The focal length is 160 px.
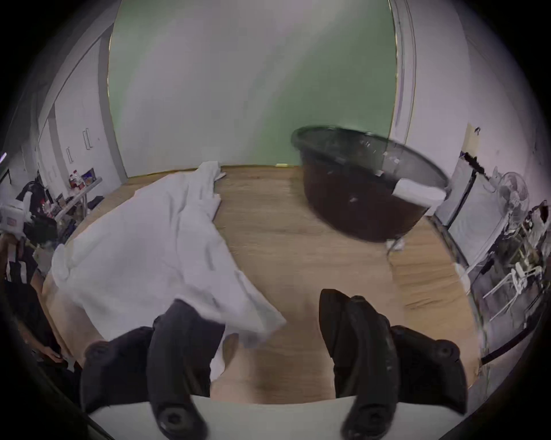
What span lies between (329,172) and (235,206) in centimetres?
23.6

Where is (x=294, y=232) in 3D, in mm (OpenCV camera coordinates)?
(37, 23, 316)

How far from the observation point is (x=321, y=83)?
361 mm

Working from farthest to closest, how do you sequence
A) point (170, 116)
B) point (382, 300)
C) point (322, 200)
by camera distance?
point (170, 116) > point (322, 200) > point (382, 300)

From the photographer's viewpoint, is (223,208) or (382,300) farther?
(223,208)

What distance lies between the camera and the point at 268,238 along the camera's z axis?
0.304 meters

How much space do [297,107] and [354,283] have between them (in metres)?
0.488

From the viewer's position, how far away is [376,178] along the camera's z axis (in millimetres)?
179

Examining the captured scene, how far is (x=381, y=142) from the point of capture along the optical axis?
40.6cm

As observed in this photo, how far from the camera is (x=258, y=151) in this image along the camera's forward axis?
519 mm

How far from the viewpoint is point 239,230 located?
12.62 inches

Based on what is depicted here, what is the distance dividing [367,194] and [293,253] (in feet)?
0.507

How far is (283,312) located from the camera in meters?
0.202

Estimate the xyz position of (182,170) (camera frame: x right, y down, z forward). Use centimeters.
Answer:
(-37.3, -20.0, 56.8)

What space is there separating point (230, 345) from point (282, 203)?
310mm

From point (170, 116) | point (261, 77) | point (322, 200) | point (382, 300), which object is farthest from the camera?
point (170, 116)

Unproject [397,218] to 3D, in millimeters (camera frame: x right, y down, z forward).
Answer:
(200, -2, 220)

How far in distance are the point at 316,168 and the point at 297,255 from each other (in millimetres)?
154

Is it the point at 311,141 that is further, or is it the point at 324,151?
the point at 311,141

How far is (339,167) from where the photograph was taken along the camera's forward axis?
0.210 meters

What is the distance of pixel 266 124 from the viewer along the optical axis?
459 millimetres

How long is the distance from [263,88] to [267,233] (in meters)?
0.426
